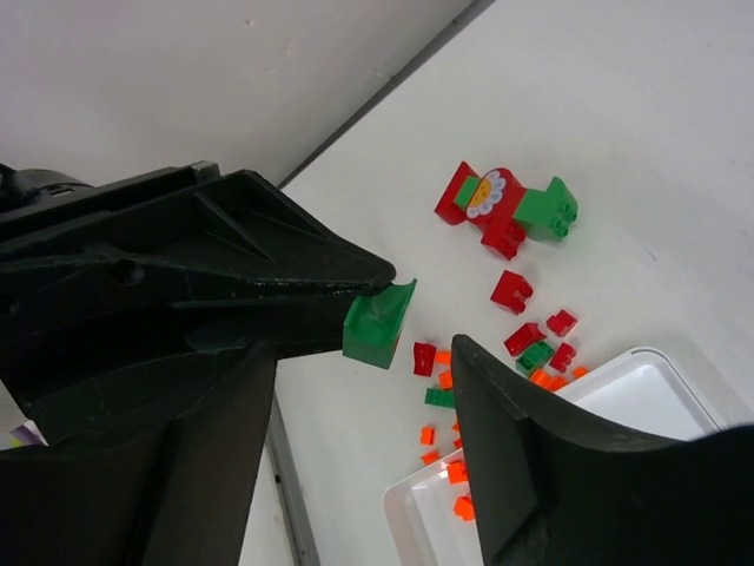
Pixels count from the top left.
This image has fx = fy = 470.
**Question:** Suppose a toy car drives from the small green lego at (x=537, y=354) straight to the photo's right side. Does it have to cross the middle of the photo?
**Answer:** no

**Question:** From the wrist camera's view, on which side of the gripper, left or right, could another object sit while sharing the small green lego at (x=537, y=354)'s side?
**Answer:** right

**Question:** After a pan to centre the small red lego at (x=511, y=291) that stops halfway, on which side of centre does the small red lego at (x=511, y=291) remain, left or right?
**Answer:** right

